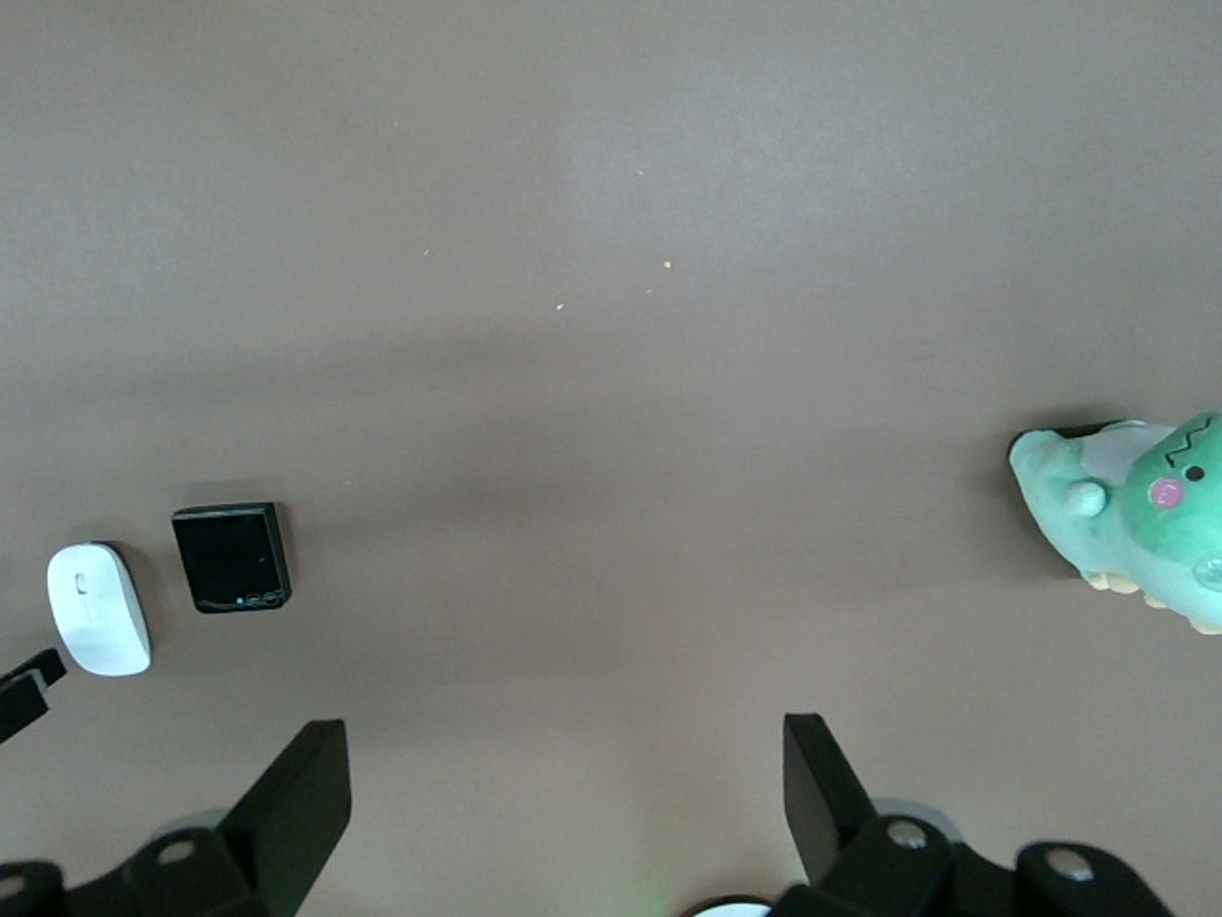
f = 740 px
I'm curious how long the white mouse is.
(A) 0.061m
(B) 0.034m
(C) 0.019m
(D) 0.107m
(D) 0.107m
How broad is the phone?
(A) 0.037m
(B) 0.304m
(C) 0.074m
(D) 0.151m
(C) 0.074m
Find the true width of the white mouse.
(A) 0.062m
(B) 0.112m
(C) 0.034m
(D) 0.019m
(A) 0.062m
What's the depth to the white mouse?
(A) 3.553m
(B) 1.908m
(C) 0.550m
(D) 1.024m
(C) 0.550m
